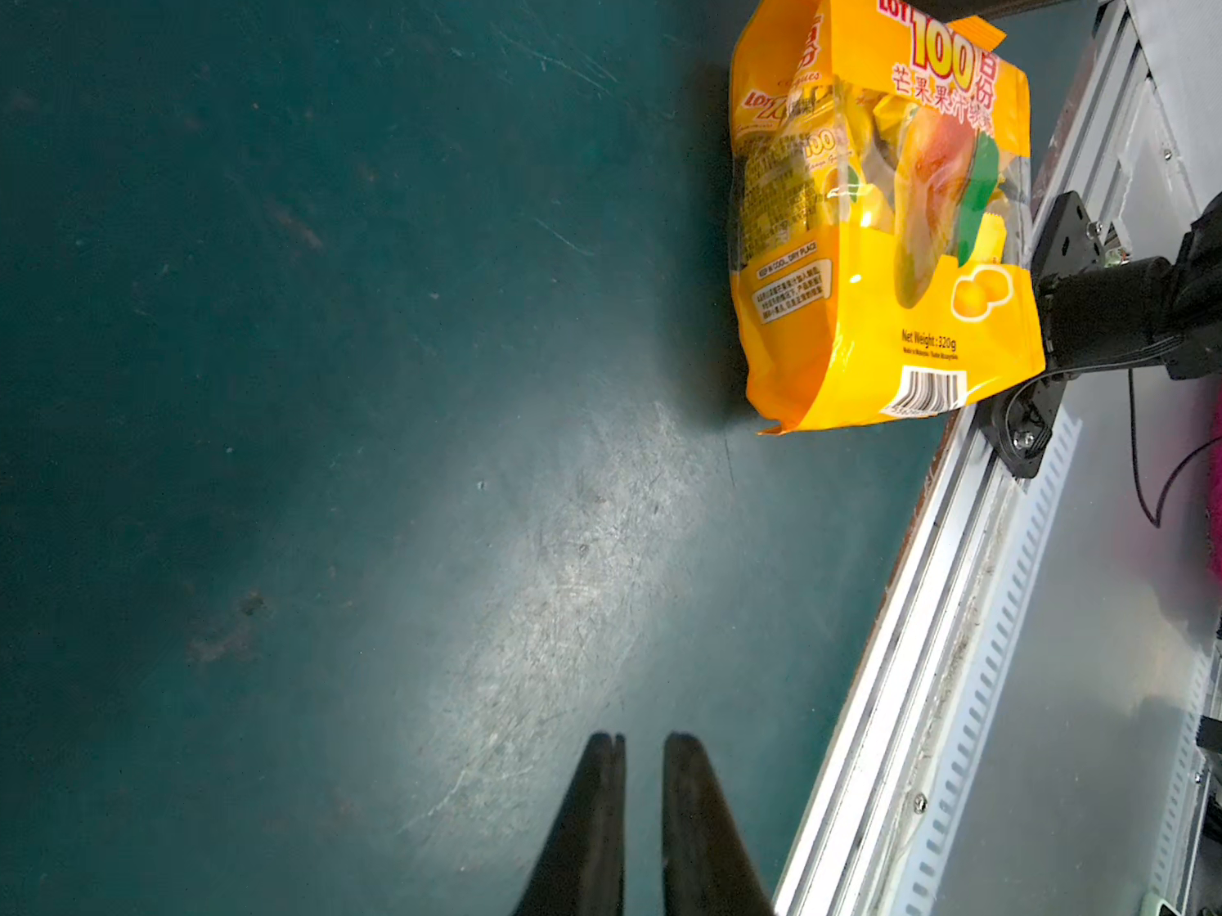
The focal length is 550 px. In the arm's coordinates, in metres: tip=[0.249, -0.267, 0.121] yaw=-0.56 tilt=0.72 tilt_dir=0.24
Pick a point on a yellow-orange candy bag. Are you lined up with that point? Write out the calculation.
Yellow-orange candy bag: pixel (881, 116)
Spot straight below the gripper: (482, 624)
Gap right in the picture ≈ 0.134 m
Gap up in the picture ≈ 0.176 m
Picture right, in the arm's axes = (cos(yaw), sin(yaw)) = (cos(-0.56), sin(-0.56)) = (0.847, -0.531)
Picture up, in the arm's axes = (-sin(yaw), cos(yaw)) = (0.531, 0.847)
Move = gap right × picture right + gap up × picture up = 0.134 × (0.847, -0.531) + 0.176 × (0.531, 0.847) = (0.207, 0.078) m
New position = tip + move = (0.249, -0.267) + (0.207, 0.078) = (0.456, -0.189) m
Distance to move = √(0.207² + 0.078²) = 0.221 m
Lined up (within 0.02 m)? 0.221 ≥ 0.02, so no
